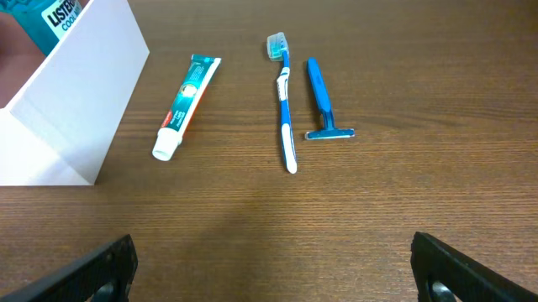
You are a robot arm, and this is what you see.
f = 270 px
Scanning this image left to right, as in English, would you reach the teal mouthwash bottle at (45, 17) after or before the centre?
before
Is the teal mouthwash bottle at (45, 17) less or more of a hazard to an arm working on the left side of the view than to one on the right?
more
Were the toothpaste dragged directly away from the gripper, would it drift left or right in this view?
left
In the camera's view, would moving the gripper a little to the left bring it sideways nearer to the toothpaste?
yes
